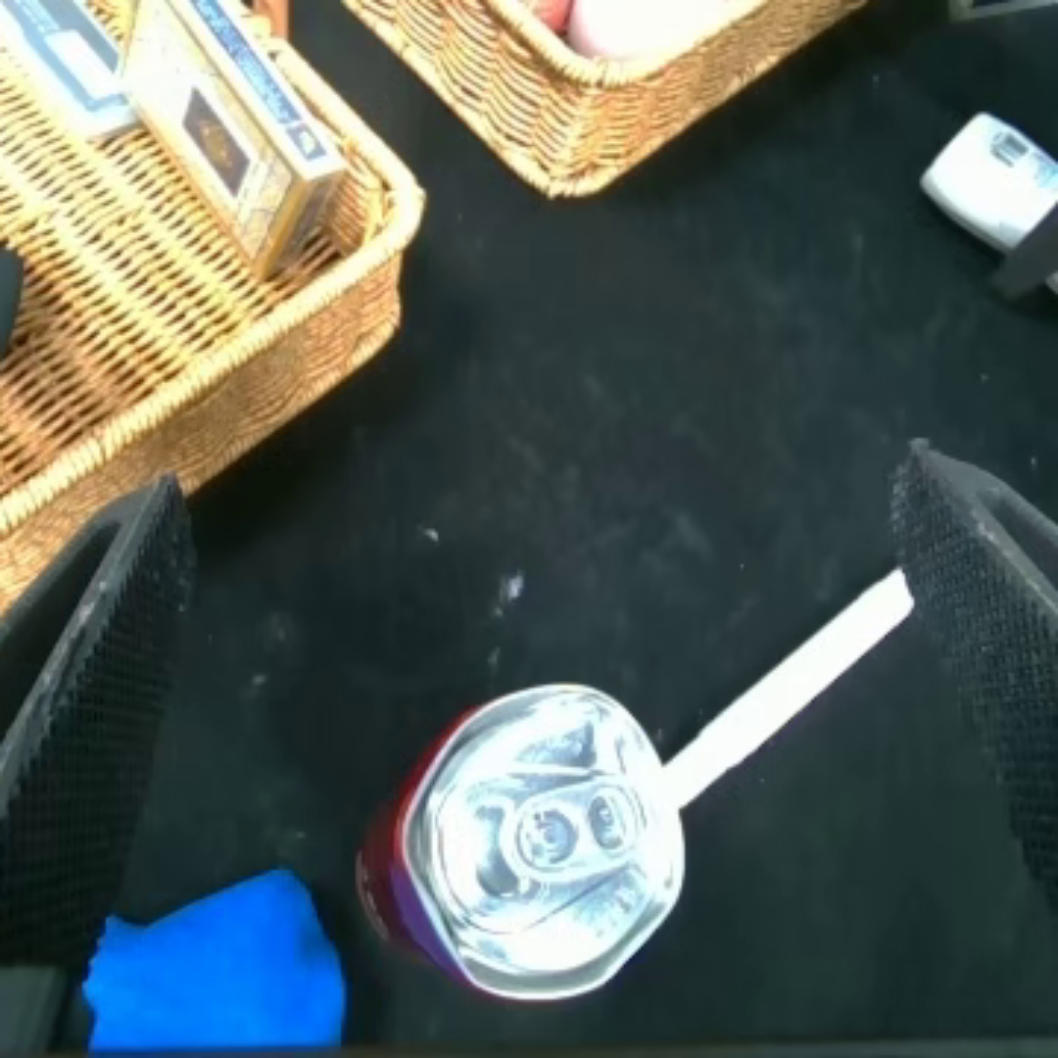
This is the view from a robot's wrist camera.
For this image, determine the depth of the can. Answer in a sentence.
The distance from the camera to the can is 6.7 inches.
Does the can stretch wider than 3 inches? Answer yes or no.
no
